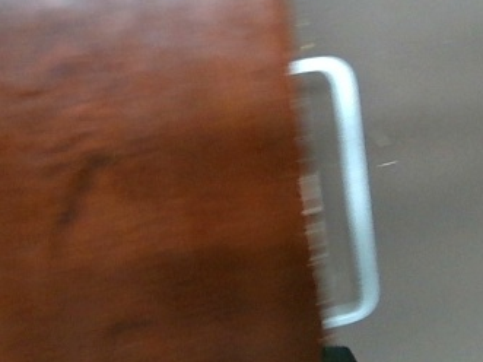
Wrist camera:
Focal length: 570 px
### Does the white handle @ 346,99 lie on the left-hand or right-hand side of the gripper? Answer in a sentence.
The lateral correction needed for the white handle @ 346,99 is to the right.

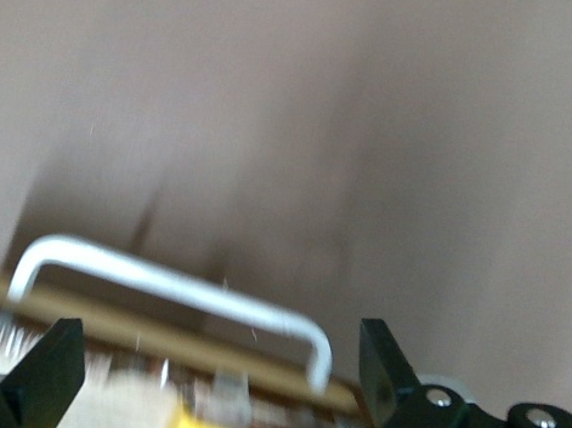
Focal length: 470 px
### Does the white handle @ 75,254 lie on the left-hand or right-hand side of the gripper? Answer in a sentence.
The lateral correction needed for the white handle @ 75,254 is to the left.

